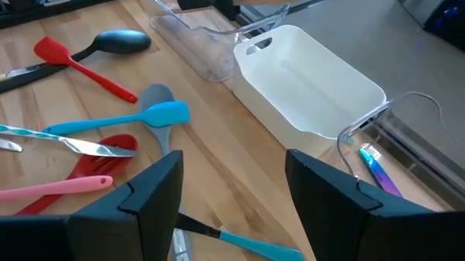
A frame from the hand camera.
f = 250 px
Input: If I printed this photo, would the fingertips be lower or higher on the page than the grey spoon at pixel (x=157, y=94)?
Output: lower
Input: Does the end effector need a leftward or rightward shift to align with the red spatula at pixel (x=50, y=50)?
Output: left
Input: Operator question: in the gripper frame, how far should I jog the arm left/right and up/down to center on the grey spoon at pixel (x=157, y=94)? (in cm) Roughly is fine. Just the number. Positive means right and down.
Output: (-10, 4)
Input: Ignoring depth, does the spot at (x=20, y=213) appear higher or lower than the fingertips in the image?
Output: lower
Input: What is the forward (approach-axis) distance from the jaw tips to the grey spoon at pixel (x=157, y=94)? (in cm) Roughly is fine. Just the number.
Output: 28
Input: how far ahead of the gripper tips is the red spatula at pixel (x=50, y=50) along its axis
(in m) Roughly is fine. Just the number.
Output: 0.33
